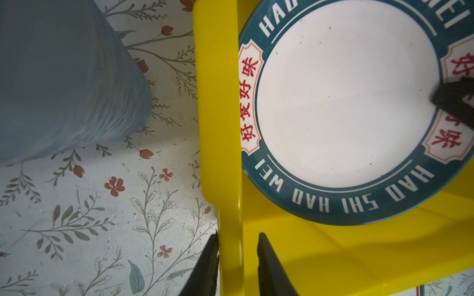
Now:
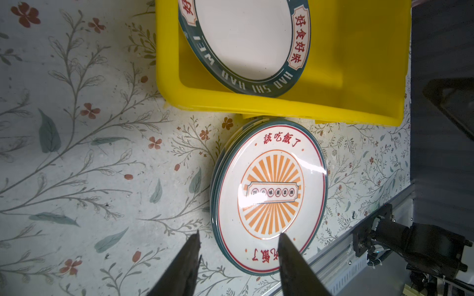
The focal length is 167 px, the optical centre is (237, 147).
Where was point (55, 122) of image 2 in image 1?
[140, 267]
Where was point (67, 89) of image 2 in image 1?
[147, 237]
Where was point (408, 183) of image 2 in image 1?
out of view
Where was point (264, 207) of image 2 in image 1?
out of view
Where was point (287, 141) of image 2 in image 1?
hidden
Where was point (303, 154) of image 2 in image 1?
hidden
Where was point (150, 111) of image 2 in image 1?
hidden
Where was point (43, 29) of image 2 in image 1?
[127, 194]
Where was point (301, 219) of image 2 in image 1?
out of view
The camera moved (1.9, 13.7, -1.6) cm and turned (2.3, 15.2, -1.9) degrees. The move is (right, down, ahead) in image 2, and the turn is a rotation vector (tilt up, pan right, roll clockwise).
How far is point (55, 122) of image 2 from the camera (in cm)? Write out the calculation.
Match in image 1: (140, 267)
Lens distortion: small, but non-square pixels can throw off triangulation
Depth by eye ≈ 14.8 cm
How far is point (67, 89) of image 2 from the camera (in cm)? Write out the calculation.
Match in image 1: (147, 237)
Lens distortion: small, but non-square pixels can throw off triangulation
Depth by eye ≈ 15.0 cm
